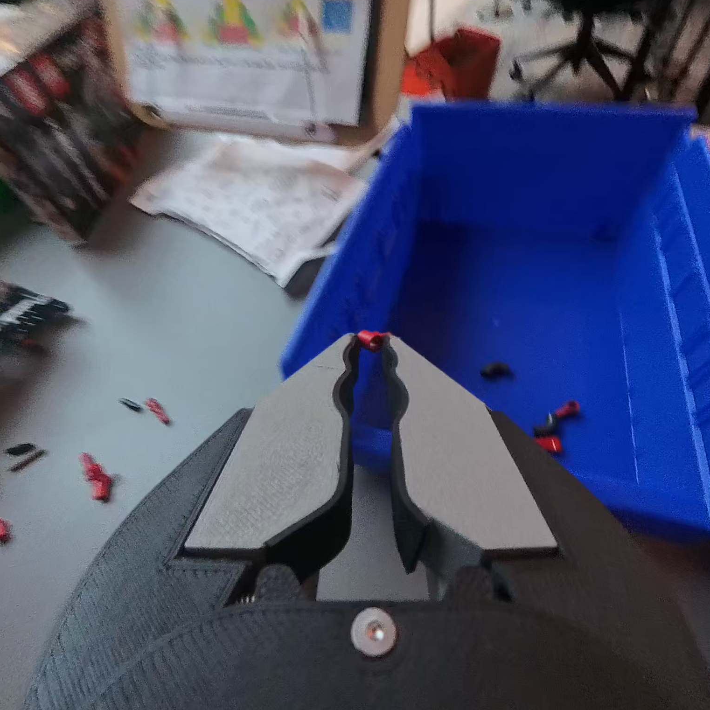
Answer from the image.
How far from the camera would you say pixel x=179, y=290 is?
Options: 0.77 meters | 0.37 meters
0.37 meters
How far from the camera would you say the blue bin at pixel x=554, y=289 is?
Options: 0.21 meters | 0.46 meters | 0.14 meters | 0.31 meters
0.31 meters
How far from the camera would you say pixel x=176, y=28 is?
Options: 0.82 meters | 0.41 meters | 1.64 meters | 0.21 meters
0.41 meters
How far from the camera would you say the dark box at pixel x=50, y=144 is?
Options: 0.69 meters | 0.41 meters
0.41 meters
